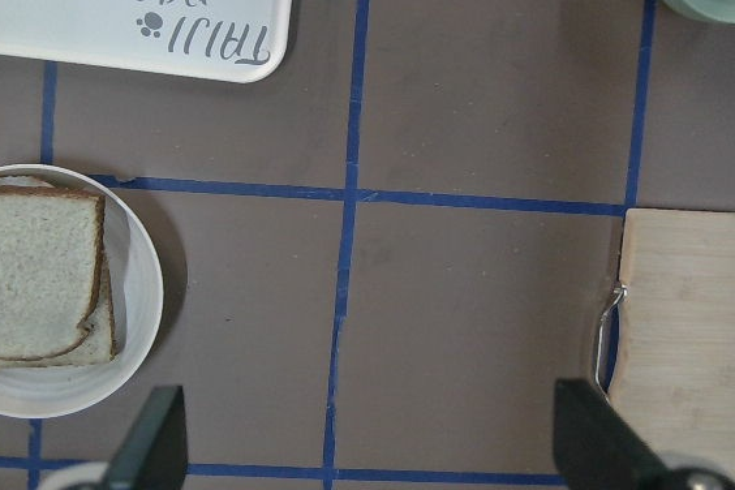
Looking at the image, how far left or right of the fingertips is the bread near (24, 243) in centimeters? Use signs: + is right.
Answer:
-23.3
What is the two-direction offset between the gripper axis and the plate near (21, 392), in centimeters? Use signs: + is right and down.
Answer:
-25.5, 14.6
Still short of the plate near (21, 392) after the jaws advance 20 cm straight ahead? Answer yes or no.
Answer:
Yes
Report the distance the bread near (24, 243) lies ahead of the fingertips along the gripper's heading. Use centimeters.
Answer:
28.8
